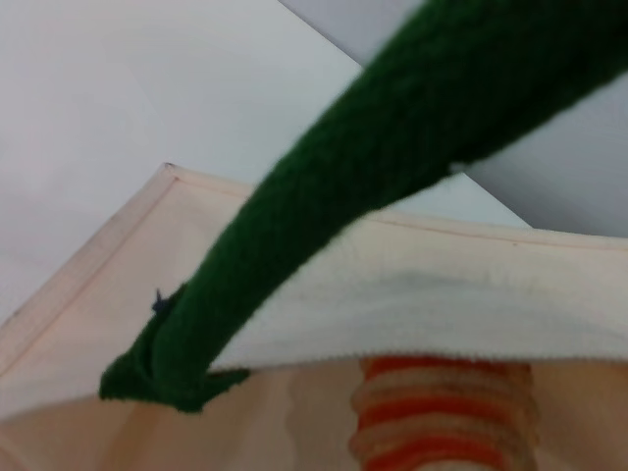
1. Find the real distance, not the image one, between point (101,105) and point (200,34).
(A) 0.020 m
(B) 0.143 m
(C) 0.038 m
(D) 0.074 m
(B) 0.143 m
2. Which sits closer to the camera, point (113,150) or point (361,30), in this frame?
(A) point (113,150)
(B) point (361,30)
(A) point (113,150)
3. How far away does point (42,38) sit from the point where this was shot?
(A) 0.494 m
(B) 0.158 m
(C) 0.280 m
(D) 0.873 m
(A) 0.494 m
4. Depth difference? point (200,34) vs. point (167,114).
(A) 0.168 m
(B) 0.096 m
(B) 0.096 m
